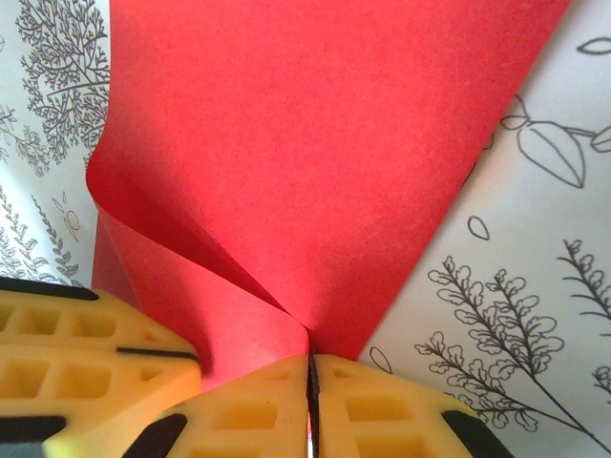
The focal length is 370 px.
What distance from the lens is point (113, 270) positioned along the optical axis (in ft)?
0.42

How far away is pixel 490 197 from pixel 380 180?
19 mm

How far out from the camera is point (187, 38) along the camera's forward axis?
84mm

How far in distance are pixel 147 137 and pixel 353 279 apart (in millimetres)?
66

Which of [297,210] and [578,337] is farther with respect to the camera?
[297,210]

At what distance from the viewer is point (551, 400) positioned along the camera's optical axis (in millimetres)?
66

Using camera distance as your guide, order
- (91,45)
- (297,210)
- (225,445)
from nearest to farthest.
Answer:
1. (225,445)
2. (297,210)
3. (91,45)

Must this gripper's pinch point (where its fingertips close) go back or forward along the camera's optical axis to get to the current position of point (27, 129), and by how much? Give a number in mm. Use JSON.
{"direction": "forward", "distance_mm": 41}

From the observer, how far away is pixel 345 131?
0.07 metres

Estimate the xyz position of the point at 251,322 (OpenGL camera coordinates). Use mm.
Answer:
(-15, -24, -97)

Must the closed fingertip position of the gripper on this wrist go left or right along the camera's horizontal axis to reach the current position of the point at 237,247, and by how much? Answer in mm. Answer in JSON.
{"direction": "left", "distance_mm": 19}

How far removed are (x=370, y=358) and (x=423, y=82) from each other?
58 millimetres

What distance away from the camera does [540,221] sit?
0.193 ft

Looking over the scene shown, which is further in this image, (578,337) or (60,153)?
(60,153)

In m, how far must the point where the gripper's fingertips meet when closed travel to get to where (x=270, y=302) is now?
0.02

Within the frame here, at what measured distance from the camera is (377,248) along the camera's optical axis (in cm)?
7.4

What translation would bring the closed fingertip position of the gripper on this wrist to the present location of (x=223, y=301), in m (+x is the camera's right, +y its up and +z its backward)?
(-0.024, 0.016, -0.005)

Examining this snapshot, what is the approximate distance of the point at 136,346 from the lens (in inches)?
3.88

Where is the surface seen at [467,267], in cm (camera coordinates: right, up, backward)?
(2.9, -0.7, -6.7)

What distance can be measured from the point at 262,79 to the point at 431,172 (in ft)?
0.13

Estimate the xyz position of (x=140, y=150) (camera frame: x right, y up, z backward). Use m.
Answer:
(-0.046, 0.021, -0.101)

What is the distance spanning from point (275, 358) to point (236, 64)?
72 millimetres

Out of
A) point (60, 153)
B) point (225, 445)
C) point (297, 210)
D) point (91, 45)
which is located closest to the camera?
point (225, 445)

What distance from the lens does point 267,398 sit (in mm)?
70

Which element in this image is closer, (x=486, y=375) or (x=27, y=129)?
(x=486, y=375)

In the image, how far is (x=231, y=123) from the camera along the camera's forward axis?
84 mm

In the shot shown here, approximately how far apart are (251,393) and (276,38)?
2.72 inches
